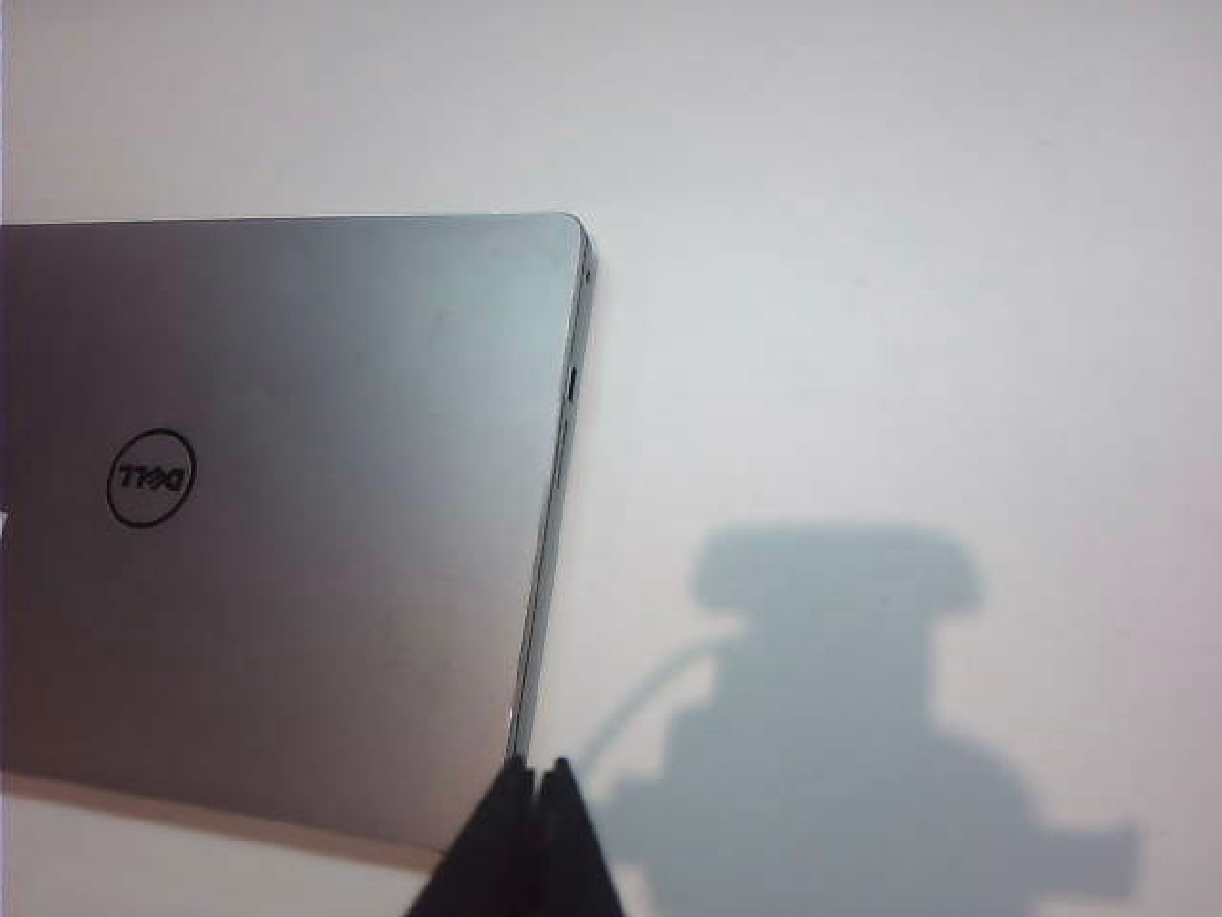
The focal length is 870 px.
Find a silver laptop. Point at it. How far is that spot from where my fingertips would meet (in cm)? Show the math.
Where the fingertips would meet: at (540, 793), depth: about 9.6 cm
Silver laptop: at (291, 428), depth: about 33.0 cm
Ahead = object depth - fingertip depth = 33.0 - 9.6 = 23.4 cm
Right of the fingertips: about -11.7 cm
Down from the fingertips: about -4.7 cm
Total distance = sqrt(ahead^2 + right^2 + down^2) = sqrt(23.4^2 + (-11.7)^2 + (-4.7)^2) = 26.6 cm
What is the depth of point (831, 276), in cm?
31.9
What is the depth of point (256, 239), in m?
0.359
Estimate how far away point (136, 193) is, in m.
0.412
